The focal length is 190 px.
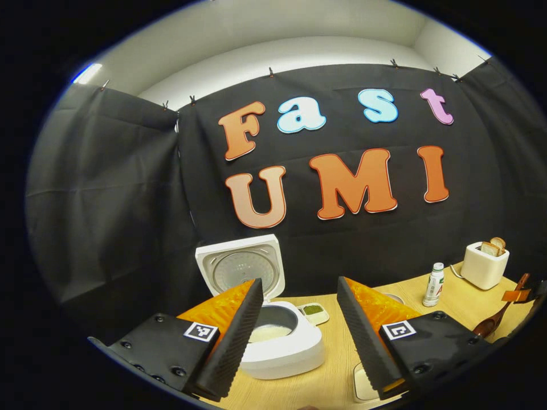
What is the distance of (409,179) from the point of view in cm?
60.6

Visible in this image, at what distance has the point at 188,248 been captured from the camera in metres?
0.935

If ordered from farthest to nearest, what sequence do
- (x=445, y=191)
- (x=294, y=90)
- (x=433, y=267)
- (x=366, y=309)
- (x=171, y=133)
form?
(x=171, y=133)
(x=294, y=90)
(x=445, y=191)
(x=433, y=267)
(x=366, y=309)

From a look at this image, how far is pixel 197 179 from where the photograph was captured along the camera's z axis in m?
1.023

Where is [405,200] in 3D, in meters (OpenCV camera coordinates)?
(0.548, -0.024, 0.617)

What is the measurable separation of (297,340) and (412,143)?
914 millimetres

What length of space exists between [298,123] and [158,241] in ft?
3.058

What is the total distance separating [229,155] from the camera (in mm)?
936

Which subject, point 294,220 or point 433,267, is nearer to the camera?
point 433,267

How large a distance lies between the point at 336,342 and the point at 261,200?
29.38 inches

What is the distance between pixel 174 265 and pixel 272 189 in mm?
672

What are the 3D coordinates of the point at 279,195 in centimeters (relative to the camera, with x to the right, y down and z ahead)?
(2.7, -4.9, 84.2)

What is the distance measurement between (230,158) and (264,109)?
1.156 ft

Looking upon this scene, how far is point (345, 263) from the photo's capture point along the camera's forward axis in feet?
2.416

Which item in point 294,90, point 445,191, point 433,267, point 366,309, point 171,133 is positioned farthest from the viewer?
point 171,133

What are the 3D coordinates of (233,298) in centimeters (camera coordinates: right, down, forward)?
(-3.0, 7.4, 11.1)

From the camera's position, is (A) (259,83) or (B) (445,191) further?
(A) (259,83)

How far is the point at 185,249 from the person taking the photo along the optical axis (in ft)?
2.987

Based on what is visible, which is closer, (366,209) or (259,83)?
(366,209)

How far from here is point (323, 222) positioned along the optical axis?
768 millimetres

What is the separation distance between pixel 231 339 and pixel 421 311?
0.684 m

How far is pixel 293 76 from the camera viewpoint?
80.2 centimetres

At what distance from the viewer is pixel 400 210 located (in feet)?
2.058
